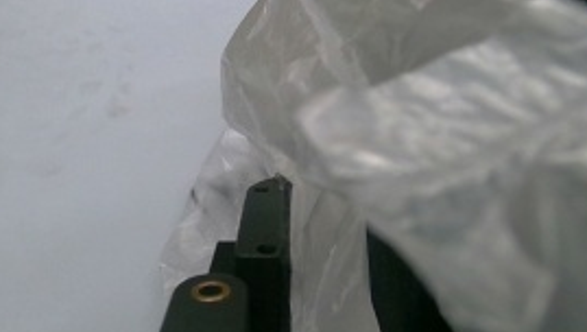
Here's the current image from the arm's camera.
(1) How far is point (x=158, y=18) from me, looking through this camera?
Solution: Roughly 0.354 meters.
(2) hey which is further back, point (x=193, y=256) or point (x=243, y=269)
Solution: That's point (x=193, y=256).
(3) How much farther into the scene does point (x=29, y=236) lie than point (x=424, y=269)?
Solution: 0.131 meters, approximately.
